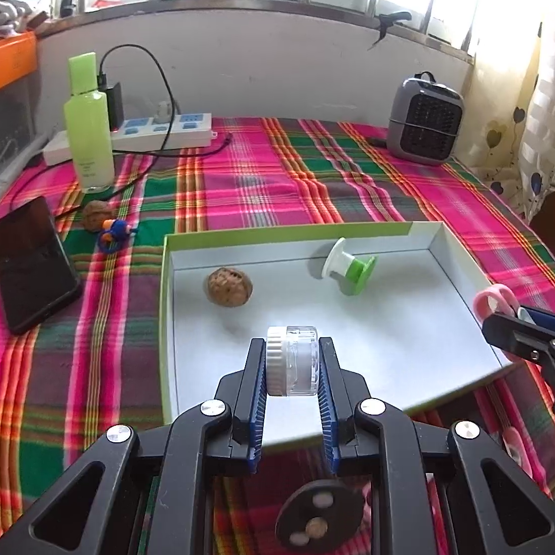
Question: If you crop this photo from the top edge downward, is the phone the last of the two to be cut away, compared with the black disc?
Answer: no

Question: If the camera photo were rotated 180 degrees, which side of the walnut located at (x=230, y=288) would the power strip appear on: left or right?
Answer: right

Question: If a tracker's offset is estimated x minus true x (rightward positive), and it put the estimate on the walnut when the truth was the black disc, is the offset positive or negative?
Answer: negative

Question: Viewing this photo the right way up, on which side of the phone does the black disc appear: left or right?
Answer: right

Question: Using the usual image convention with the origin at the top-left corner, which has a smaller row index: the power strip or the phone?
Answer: the power strip

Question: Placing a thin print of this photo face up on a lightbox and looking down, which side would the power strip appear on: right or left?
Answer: left

